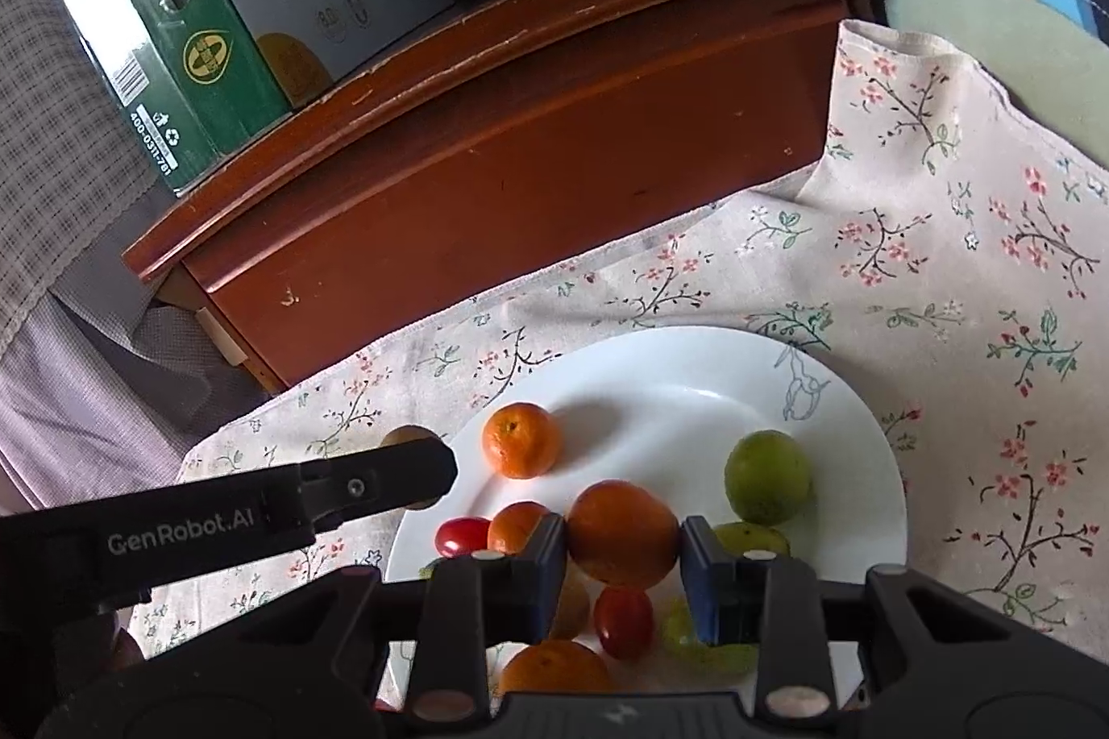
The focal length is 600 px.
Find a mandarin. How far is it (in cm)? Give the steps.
Position in the image: (521, 441)
Edge pixels: (485, 459), (556, 424)
Size in pixels = √((556 − 485)² + (459 − 424)²) = 79 px
Physical size ≈ 3.4 cm
Distance = focal length × physical size / size in pixels = 600 × 3.4 / 79 = 25.8 cm
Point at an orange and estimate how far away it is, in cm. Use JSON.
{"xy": [623, 532], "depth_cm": 13.3}
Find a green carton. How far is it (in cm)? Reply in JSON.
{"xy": [176, 32], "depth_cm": 20.7}
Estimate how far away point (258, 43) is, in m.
0.22
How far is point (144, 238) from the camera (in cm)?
28.4
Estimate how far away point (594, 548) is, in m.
0.13
